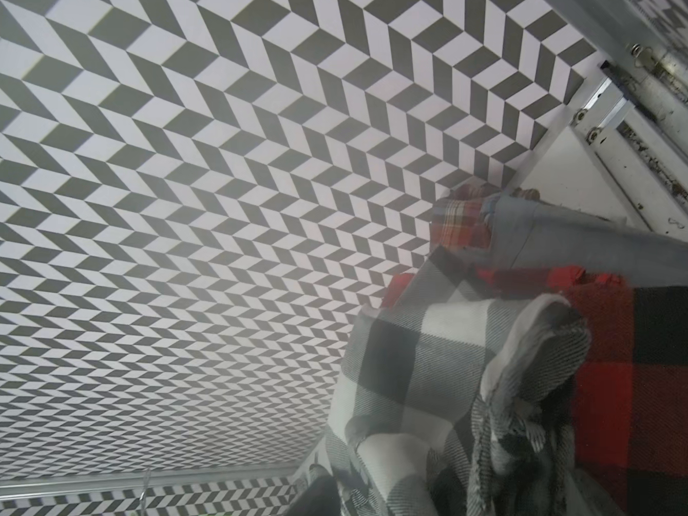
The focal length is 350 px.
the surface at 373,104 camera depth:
12.1 inches.
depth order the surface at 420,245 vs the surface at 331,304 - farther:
The surface at 331,304.
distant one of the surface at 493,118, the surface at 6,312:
The surface at 6,312.
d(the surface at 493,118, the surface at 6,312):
22.5 inches.
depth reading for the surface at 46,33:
10.8 inches.
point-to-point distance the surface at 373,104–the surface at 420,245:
7.0 inches.
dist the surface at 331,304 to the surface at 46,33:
13.7 inches.
